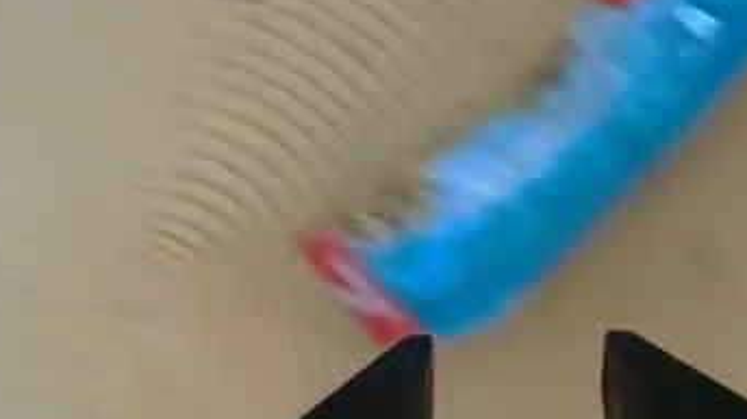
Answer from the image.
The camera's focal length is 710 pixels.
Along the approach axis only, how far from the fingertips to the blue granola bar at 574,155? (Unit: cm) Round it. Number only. 4
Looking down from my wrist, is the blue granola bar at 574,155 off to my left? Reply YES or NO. NO.
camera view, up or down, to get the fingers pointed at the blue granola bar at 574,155 up
